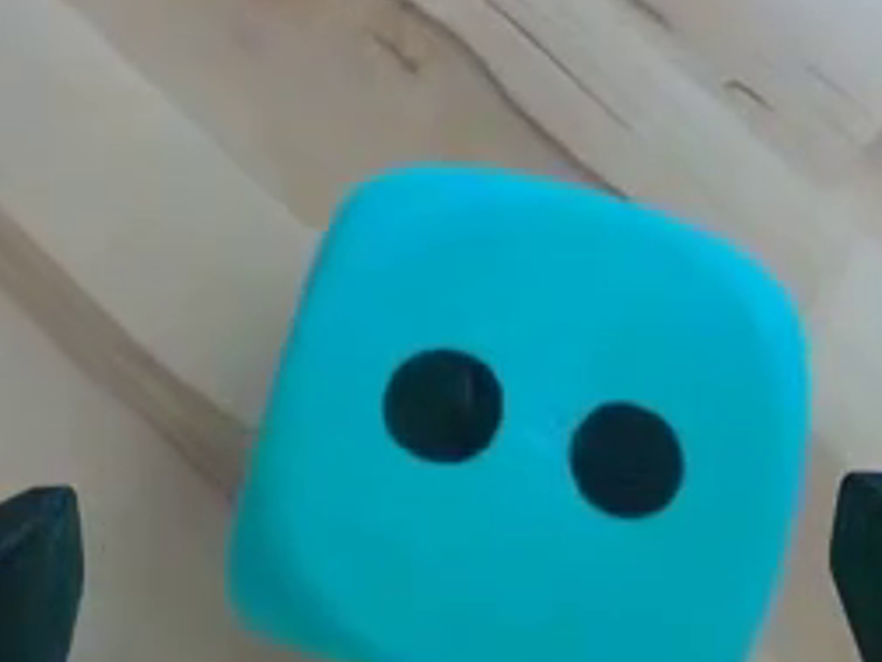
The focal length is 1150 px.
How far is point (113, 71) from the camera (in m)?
0.263
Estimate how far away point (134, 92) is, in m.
0.262
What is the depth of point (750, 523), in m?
0.167
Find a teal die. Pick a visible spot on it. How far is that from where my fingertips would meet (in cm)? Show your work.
Where the fingertips would meet: pixel (489, 545), depth ≈ 10.9 cm
Teal die: pixel (519, 495), depth ≈ 16.7 cm
Ahead = object depth - fingertip depth = 16.7 - 10.9 = 5.8 cm
Right of the fingertips ≈ 1.0 cm
Down from the fingertips ≈ 0.3 cm
Distance = √(ahead² + right² + down²) = √(5.8² + 1.0² + 0.3²) = 5.9 cm
